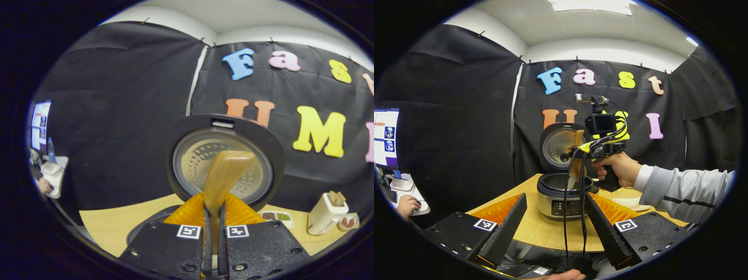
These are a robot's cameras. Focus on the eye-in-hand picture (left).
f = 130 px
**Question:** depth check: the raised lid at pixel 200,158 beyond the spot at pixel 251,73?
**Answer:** no

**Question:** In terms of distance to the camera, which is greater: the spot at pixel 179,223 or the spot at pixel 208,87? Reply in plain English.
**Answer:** The spot at pixel 208,87.

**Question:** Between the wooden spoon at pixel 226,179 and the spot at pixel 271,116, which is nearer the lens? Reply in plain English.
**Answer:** It looks like the wooden spoon at pixel 226,179 is nearer.

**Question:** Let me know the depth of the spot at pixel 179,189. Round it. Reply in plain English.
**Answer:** Somewhere near 23 cm.

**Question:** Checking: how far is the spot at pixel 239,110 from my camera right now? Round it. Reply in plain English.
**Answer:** I'd estimate 72 cm.

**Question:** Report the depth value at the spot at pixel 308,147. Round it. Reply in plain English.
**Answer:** About 44 cm from the camera.

